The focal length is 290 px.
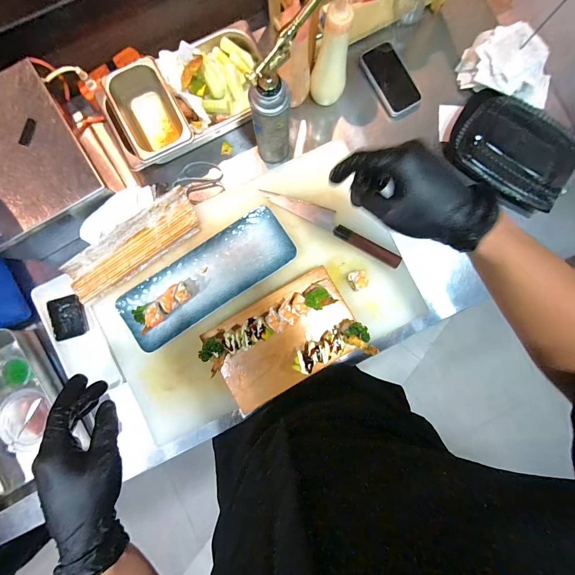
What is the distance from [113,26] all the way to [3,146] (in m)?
0.343

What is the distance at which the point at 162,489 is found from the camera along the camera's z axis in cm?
128.4

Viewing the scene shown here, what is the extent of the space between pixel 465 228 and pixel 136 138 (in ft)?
1.860

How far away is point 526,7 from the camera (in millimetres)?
1350

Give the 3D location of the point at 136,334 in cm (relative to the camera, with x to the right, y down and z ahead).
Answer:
(-28.1, 8.8, 54.0)

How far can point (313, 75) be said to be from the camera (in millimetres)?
549

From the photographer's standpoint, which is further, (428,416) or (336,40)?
(428,416)

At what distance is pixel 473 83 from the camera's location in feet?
1.908

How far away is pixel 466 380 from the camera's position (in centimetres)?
133.2

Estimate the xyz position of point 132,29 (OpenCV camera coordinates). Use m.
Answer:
(-0.321, -0.536, 0.601)

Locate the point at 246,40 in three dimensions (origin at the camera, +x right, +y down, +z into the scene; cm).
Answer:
(-7.8, -46.8, 54.8)

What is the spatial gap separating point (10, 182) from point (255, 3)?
0.590 m

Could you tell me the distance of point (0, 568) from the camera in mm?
718

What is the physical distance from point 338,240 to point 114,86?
1.657 ft

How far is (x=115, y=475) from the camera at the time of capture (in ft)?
0.987

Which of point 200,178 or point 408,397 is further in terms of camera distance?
point 408,397

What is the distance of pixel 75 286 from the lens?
0.553 m

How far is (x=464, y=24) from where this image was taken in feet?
1.996

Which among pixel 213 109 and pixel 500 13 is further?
pixel 500 13

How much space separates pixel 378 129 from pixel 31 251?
0.750 meters

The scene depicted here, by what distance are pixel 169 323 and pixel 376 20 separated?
0.729 metres

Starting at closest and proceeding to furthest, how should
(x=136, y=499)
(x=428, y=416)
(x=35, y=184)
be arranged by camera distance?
(x=35, y=184), (x=136, y=499), (x=428, y=416)

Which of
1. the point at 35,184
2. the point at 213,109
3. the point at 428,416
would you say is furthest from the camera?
the point at 428,416
